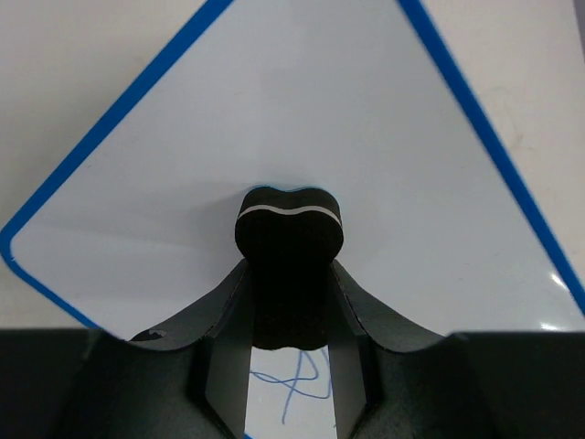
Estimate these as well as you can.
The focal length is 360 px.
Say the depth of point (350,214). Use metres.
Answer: I'd estimate 0.160m.
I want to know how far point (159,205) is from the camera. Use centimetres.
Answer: It's about 16.4cm away.
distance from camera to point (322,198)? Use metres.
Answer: Approximately 0.138m.
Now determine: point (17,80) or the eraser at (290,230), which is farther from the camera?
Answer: Point (17,80) sits farther back.
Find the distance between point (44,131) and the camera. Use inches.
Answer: The camera is 7.8in from point (44,131).
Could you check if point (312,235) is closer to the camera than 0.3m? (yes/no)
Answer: yes
